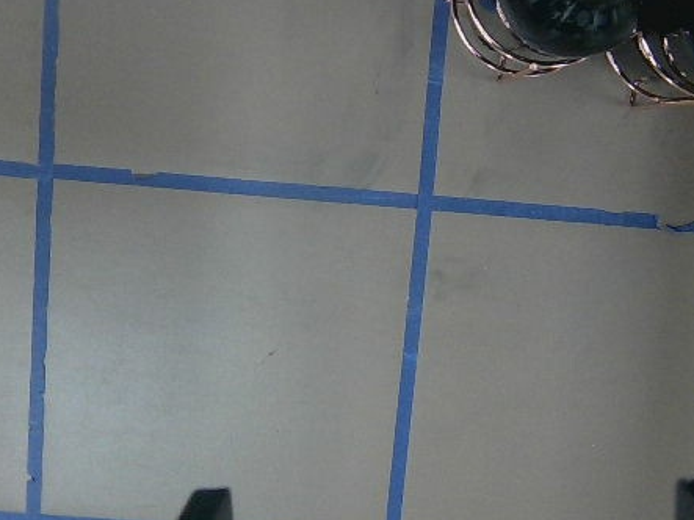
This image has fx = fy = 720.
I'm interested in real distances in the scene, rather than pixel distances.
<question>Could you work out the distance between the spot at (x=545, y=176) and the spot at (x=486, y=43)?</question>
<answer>About 9.3 centimetres.</answer>
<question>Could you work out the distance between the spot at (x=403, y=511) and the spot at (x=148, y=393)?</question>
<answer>About 19.0 centimetres.</answer>
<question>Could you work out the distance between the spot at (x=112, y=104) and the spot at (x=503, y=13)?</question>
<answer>About 26.9 centimetres.</answer>
